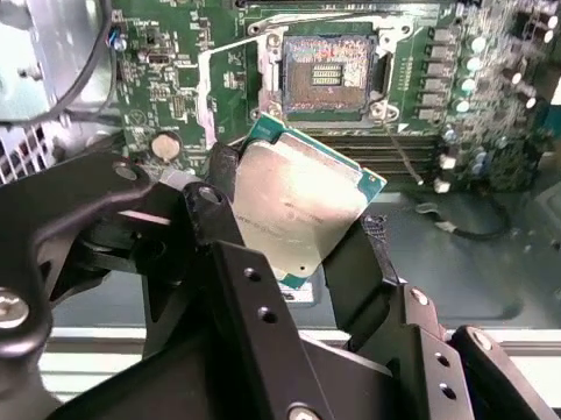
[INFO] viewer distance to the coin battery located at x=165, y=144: 33.1 cm
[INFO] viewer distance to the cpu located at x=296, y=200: 14.6 cm
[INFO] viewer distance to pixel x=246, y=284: 8.3 cm
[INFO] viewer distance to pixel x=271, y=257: 15.7 cm
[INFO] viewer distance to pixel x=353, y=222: 15.2 cm
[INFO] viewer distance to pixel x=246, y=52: 30.2 cm
